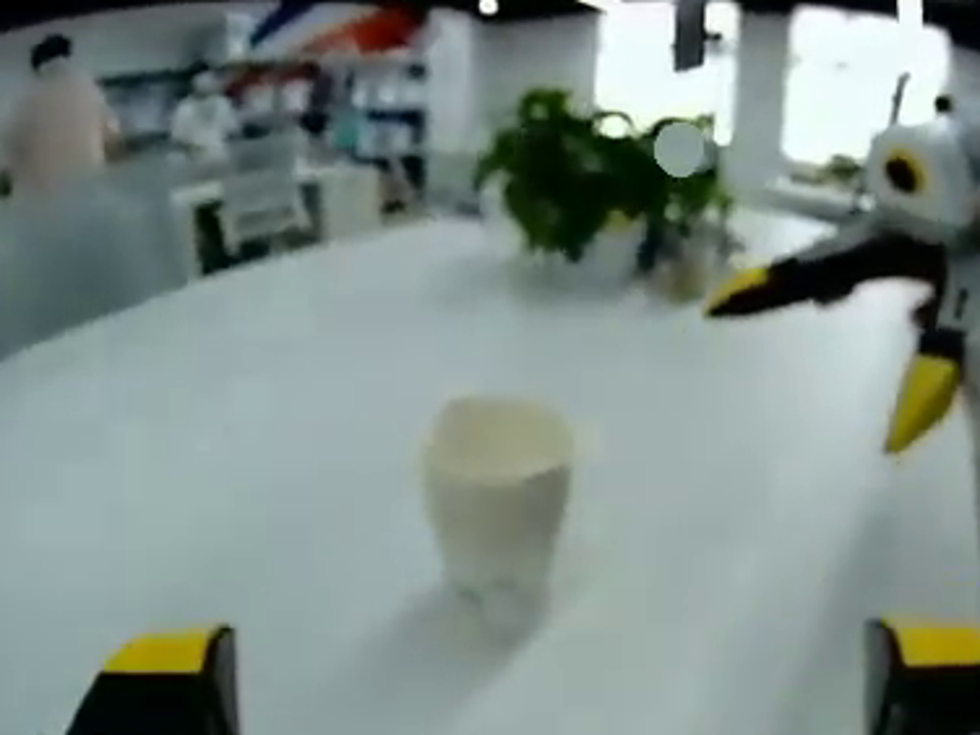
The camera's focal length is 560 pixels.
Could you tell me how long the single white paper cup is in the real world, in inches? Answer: Roughly 4.1 inches.
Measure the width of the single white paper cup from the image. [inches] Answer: Roughly 2.7 inches.
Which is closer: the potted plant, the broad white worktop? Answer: The broad white worktop.
